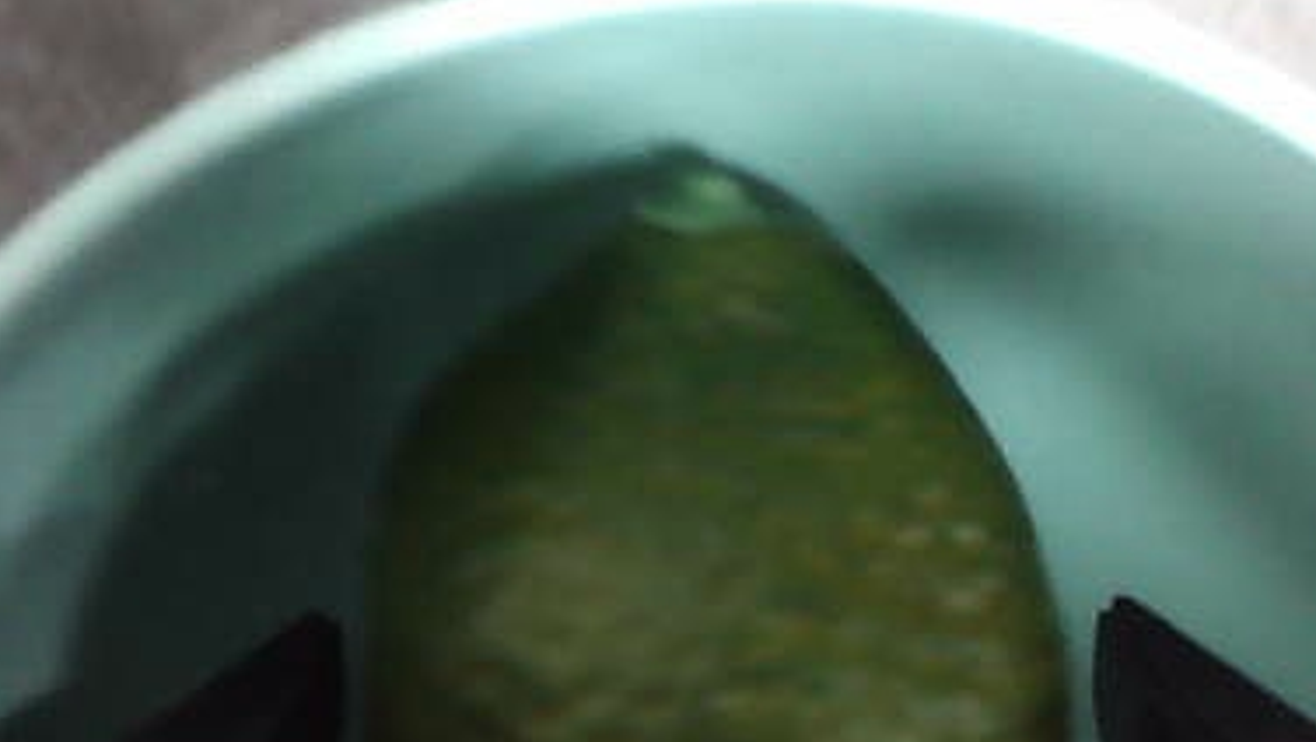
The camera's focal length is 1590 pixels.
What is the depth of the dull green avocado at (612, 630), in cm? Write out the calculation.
Actual size ≈ 4.5 cm
Edge pixels: (365, 630), (1055, 630)
Size in pixels = 1055 - 365 = 690 px
Depth = focal length * actual size / size in pixels = 1590 * 4.5 / 690 = 10.4 cm
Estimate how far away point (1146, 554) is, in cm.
13.9
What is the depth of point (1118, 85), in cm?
9.7
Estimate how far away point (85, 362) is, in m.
0.098
